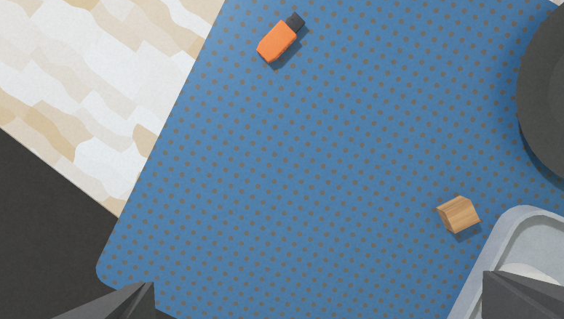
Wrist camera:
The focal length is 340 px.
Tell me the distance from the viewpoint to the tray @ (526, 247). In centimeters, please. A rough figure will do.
I'd estimate 30 centimeters.

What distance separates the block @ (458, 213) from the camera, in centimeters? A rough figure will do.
Maybe 28 centimeters.

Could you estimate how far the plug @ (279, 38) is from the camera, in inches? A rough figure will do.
That's 10 inches.

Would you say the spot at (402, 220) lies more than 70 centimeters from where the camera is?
No.

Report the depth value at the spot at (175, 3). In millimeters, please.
It's 268 millimeters away.

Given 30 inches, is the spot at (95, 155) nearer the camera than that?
Yes.

